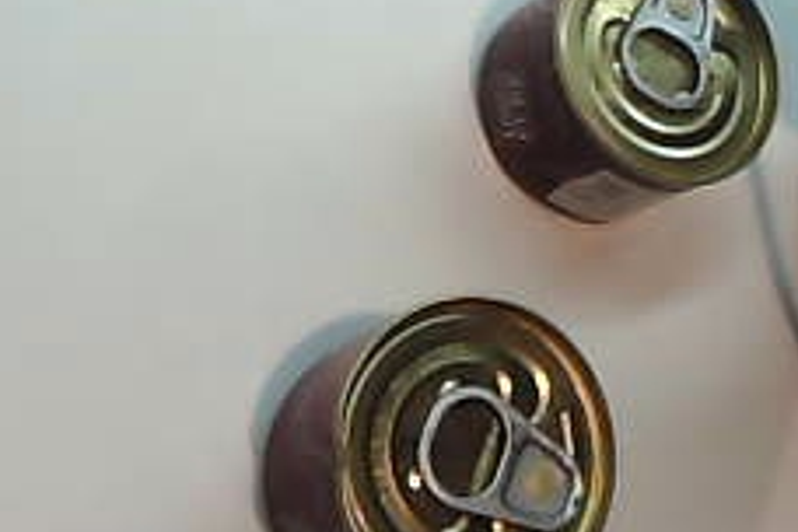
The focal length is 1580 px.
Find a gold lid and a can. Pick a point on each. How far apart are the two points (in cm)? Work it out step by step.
Gold lid: at (670, 78), depth ~ 31.9 cm
Can: at (435, 463), depth ~ 26.8 cm
Offset in the image plane ~ 7.8 cm
Depth offset = 31.9 - 26.8 = 5.1 cm
Straight-line distance = sqrt(offset in the image plane**2 + depth offset**2) = sqrt(7.8**2 + 5.1**2) = 9.3 cm
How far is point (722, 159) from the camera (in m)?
0.318
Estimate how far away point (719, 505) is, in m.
0.335
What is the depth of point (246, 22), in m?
0.316
